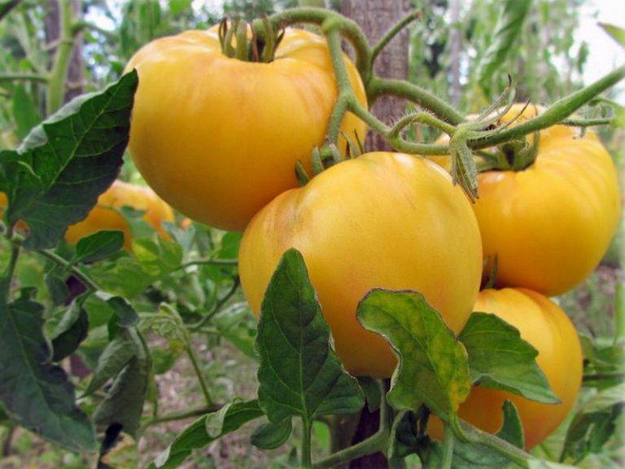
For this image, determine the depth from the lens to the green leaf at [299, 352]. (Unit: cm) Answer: around 34.8 centimeters
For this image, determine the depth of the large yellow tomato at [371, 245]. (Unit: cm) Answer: around 34.5 centimeters
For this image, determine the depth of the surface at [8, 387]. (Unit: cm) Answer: around 41.5 centimeters
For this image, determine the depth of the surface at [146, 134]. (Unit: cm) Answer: around 40.6 centimeters
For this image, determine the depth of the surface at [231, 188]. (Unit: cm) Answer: around 39.9 centimeters
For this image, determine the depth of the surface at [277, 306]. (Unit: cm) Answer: around 33.9 centimeters
